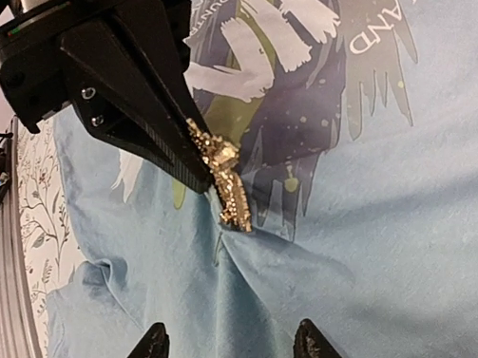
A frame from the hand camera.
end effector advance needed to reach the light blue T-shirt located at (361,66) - 4 inches
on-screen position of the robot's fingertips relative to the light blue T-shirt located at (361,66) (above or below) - Below
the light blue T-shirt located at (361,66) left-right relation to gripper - Right
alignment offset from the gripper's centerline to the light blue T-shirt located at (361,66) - Right 3 inches; up 3 inches
